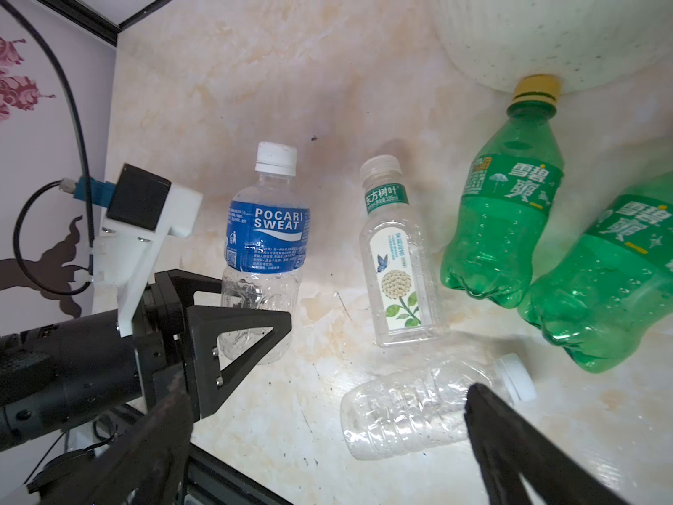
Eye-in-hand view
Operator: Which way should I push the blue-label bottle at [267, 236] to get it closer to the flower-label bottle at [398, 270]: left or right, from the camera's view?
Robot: right
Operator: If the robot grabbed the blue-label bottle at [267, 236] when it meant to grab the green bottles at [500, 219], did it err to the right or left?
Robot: left
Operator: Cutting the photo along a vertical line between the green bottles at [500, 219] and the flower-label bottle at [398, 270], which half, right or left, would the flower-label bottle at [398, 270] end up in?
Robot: left
